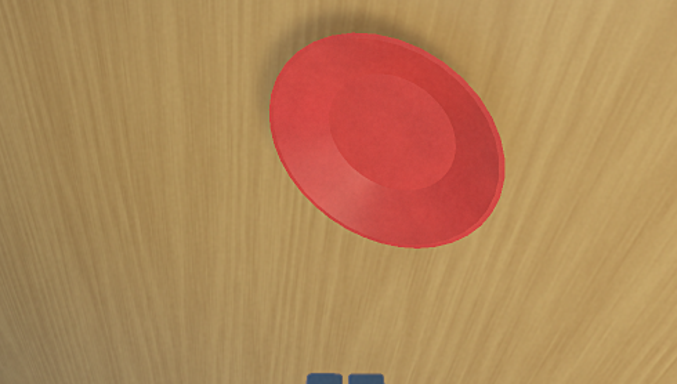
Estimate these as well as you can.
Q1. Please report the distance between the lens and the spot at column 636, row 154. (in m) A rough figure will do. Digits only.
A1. 0.30

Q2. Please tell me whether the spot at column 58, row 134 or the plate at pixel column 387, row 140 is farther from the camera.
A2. spot at column 58, row 134

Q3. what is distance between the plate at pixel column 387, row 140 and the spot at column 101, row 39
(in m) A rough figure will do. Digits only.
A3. 0.22

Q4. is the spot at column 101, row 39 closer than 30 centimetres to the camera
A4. No

